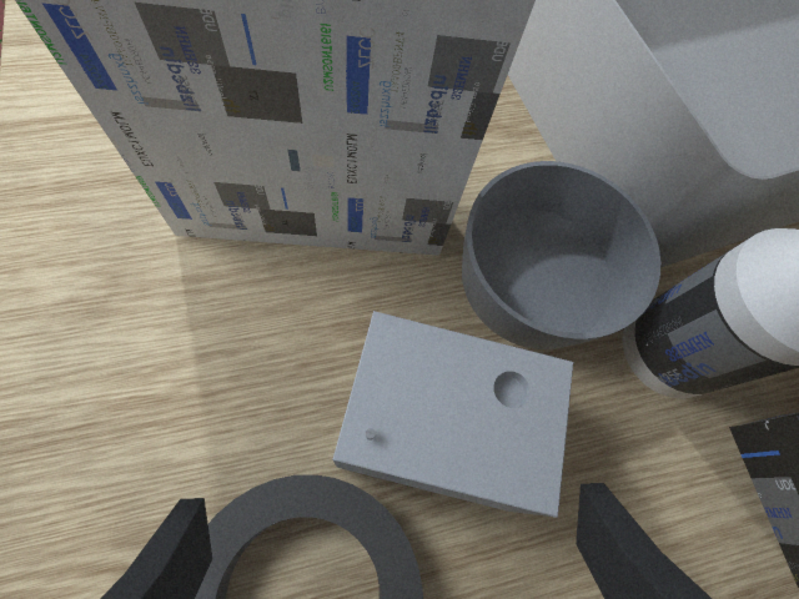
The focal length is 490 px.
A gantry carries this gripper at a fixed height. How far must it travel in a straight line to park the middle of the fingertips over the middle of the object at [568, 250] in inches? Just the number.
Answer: 6.8
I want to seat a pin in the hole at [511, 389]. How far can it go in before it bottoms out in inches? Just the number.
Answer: 0.3
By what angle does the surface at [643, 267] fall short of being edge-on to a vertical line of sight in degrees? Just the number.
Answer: 7
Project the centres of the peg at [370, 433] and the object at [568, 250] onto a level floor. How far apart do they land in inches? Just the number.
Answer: 6.1
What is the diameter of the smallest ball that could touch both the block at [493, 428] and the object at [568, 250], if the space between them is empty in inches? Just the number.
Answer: 0.8
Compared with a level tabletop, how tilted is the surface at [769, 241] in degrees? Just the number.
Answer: 57
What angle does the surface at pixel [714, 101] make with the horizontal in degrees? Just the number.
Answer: 0
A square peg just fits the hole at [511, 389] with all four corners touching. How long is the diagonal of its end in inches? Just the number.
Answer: 0.7
